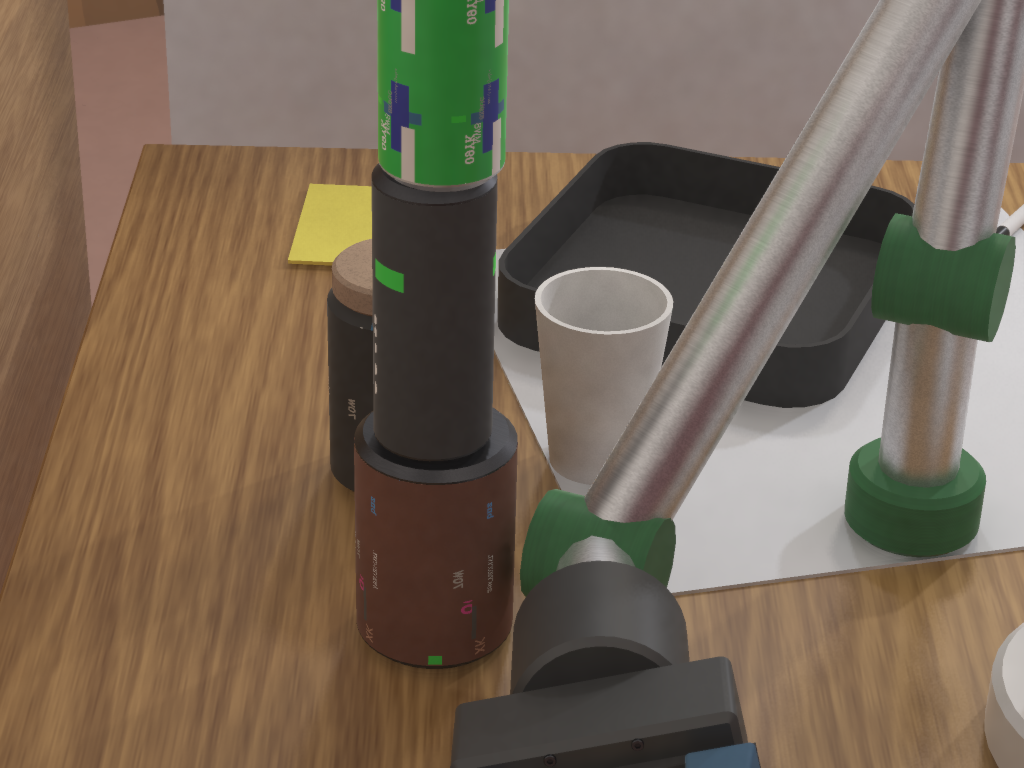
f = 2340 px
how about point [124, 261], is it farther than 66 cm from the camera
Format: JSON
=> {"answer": true}
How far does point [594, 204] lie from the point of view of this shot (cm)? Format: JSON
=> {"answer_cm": 147.7}
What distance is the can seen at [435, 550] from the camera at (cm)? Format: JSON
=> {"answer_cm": 104.4}
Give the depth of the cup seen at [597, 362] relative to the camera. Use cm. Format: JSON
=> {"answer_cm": 116.7}
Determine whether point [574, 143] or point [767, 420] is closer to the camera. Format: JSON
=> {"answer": "point [767, 420]"}
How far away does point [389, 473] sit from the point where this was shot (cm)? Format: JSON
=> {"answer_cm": 103.1}
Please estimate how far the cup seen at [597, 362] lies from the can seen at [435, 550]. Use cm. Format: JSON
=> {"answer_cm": 16.8}
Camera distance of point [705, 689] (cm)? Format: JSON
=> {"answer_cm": 90.1}
